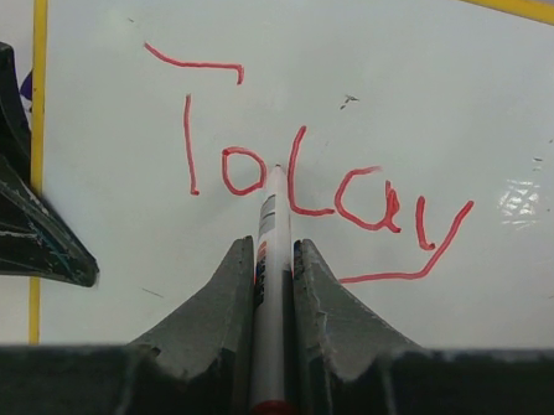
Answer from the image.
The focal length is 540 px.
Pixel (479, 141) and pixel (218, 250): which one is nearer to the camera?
Between pixel (218, 250) and pixel (479, 141), the nearer to the camera turns out to be pixel (479, 141).
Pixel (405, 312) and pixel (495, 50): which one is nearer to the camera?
Between pixel (495, 50) and pixel (405, 312), the nearer to the camera turns out to be pixel (495, 50).
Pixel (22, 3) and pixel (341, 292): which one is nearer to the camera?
Between pixel (341, 292) and pixel (22, 3), the nearer to the camera turns out to be pixel (341, 292).
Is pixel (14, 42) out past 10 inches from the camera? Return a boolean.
true
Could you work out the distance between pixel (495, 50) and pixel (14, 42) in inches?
The direct distance between pixel (495, 50) and pixel (14, 42) works out to 17.5 inches.
